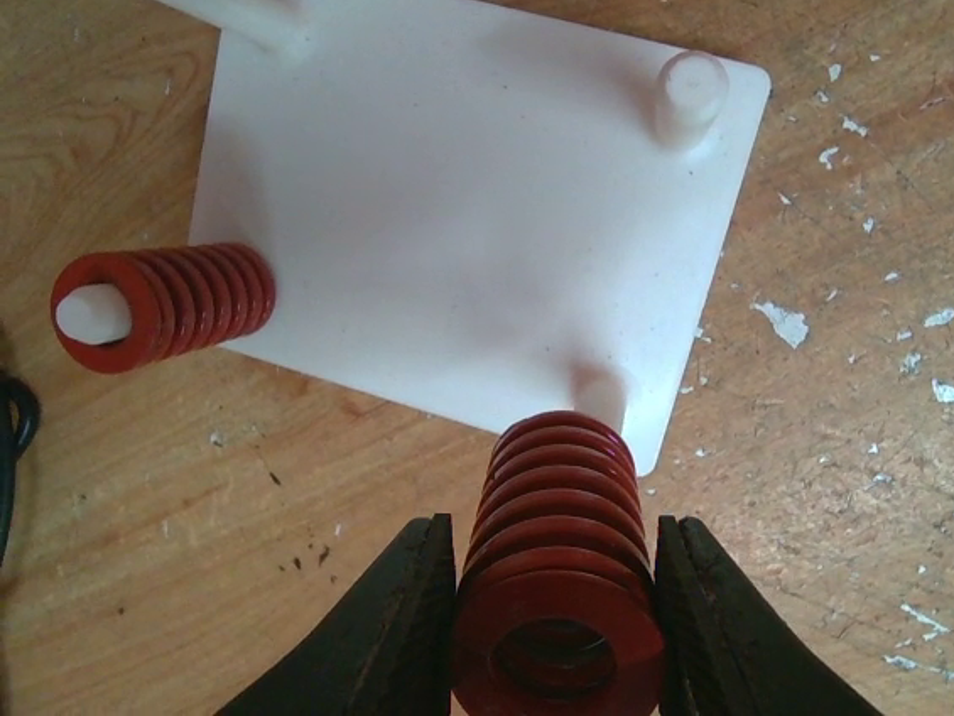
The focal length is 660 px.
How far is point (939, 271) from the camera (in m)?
0.188
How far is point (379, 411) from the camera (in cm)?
22.2
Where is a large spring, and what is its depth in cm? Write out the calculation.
Position in the image: (519, 635)
Edges: (465, 564), (649, 564)
Span in the image = 649 − 465 = 184 px
Real span ≈ 2.6 cm
Distance = focal length × real span / span in the image = 660 × 2.6 / 184 = 9.3 cm
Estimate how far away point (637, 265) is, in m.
0.188
